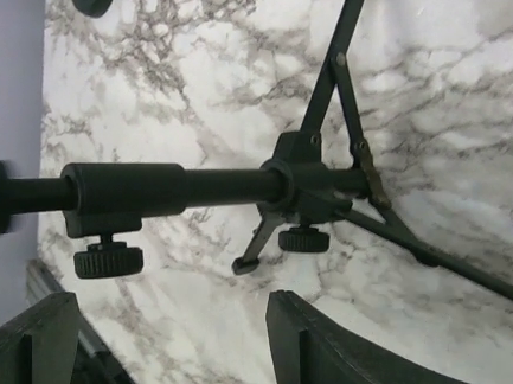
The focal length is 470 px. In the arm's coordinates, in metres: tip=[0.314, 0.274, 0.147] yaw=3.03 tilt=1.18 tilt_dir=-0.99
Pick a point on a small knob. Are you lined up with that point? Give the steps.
Small knob: at (300, 240)
Where the gripper would land if it went straight down: (410, 267)
Error right in the picture: about -0.015 m
Error up in the picture: about 0.014 m
Picture right, in the arm's axes = (cos(yaw), sin(yaw)) = (cos(3.03), sin(3.03)) = (-0.994, 0.111)
Picture up, in the arm's axes = (-sin(yaw), cos(yaw)) = (-0.111, -0.994)
Move = error right * picture right + error up * picture up = -0.015 * (-0.994, 0.111) + 0.014 * (-0.111, -0.994) = (0.013, -0.016) m
Target = tip + move = (0.314, 0.274) + (0.013, -0.016) = (0.327, 0.258) m
Distance to move = sqrt(0.013^2 + (-0.016)^2) = 0.021 m
Lined up (within 0.02 m)? 0.021 >= 0.02, so no
